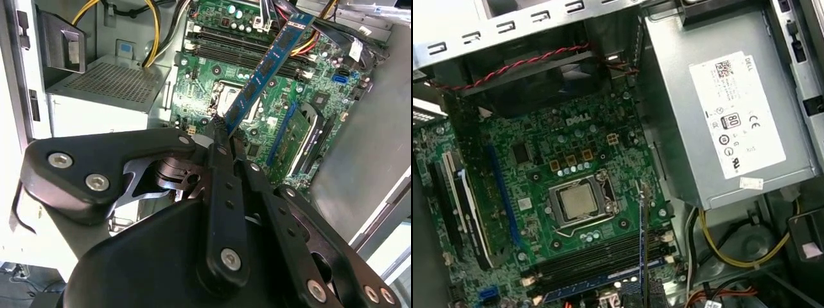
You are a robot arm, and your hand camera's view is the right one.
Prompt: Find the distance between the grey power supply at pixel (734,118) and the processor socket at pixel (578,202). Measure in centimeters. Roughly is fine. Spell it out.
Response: nineteen centimetres

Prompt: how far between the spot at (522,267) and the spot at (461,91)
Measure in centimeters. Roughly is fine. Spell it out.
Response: twenty centimetres

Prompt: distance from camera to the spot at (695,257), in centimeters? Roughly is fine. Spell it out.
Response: thirty-five centimetres

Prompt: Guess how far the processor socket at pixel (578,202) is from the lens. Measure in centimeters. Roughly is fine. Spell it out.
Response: thirty-five centimetres

